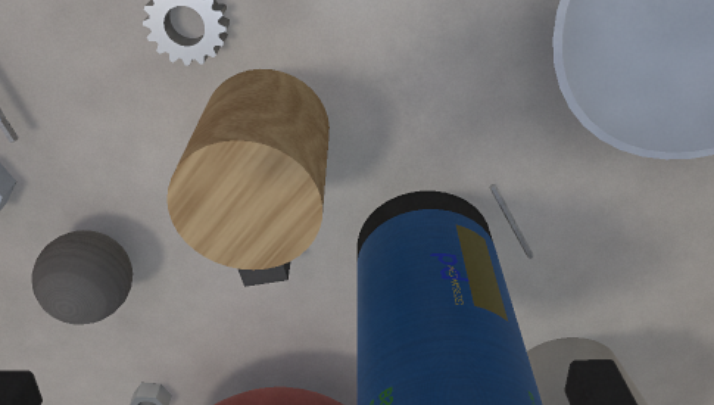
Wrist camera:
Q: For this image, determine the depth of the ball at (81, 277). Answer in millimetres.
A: 261 mm
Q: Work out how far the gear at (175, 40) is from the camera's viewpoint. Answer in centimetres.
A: 23 cm
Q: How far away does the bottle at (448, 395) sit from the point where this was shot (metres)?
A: 0.19 m
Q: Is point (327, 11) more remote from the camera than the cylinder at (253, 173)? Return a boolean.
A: true
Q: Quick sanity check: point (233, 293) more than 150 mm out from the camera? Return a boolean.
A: true
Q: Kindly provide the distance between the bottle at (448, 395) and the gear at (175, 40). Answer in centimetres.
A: 16 cm
